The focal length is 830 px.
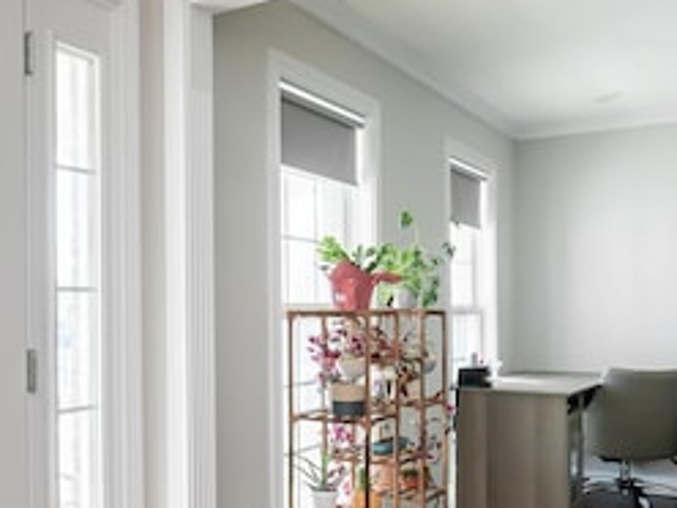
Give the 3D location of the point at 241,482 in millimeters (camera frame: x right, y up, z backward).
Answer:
(-363, -849, -3067)

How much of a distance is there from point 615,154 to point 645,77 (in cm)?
119

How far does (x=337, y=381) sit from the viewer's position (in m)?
3.25

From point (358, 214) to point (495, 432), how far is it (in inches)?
64.1

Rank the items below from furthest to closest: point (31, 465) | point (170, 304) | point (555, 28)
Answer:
1. point (555, 28)
2. point (170, 304)
3. point (31, 465)

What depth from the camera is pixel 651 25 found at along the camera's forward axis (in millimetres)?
4395

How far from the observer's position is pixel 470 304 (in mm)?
5835

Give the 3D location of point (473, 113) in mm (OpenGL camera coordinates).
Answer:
(784, 869, -5710)

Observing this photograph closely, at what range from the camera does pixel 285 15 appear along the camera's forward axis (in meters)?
3.45

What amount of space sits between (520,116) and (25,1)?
456 cm

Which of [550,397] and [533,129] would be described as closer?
[550,397]

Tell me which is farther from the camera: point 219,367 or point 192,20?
point 219,367

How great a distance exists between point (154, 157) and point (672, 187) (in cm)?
474

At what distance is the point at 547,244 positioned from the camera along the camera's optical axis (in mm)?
6589

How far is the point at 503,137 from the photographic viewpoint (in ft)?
21.1

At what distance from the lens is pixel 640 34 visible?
4507mm

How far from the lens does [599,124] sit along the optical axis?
6408 mm

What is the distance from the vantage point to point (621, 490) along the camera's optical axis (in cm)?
577

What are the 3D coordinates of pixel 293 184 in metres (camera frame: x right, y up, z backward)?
(-0.21, 0.29, -3.67)

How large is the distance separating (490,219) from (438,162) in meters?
1.18

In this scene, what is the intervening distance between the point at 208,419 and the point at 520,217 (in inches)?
181

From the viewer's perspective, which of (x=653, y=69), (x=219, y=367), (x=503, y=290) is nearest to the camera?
(x=219, y=367)
